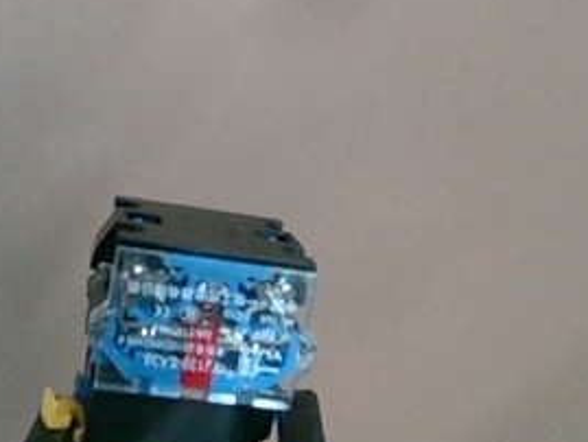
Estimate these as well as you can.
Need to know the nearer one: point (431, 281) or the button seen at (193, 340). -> button seen at (193, 340)
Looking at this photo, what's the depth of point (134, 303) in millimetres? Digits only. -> 132
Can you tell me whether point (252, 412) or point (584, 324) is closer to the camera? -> point (252, 412)
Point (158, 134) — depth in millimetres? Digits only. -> 315
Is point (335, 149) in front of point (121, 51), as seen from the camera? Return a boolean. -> false
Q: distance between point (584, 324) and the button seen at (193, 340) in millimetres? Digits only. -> 342
